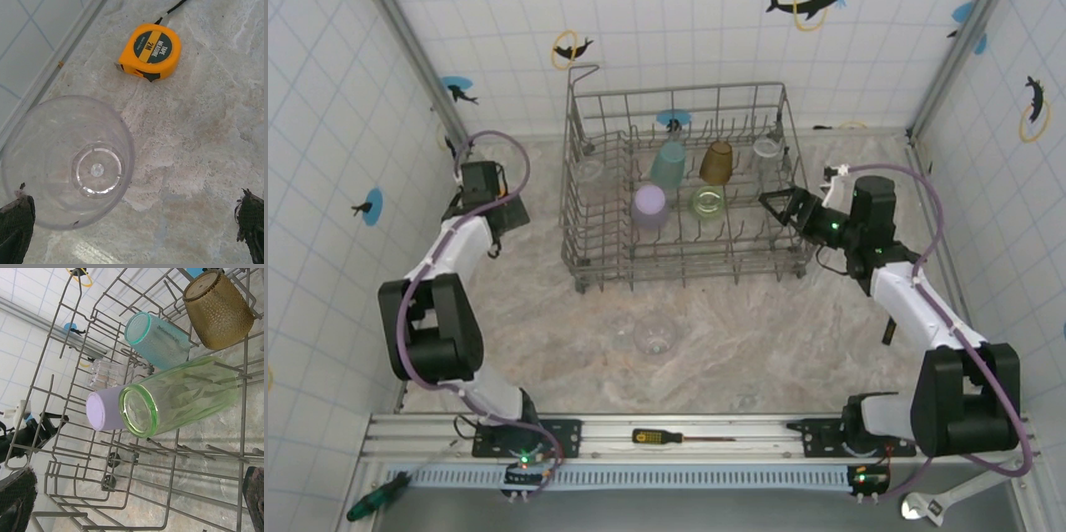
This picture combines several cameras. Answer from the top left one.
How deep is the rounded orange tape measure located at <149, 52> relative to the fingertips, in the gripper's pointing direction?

~17.0cm

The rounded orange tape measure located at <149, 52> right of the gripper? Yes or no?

yes

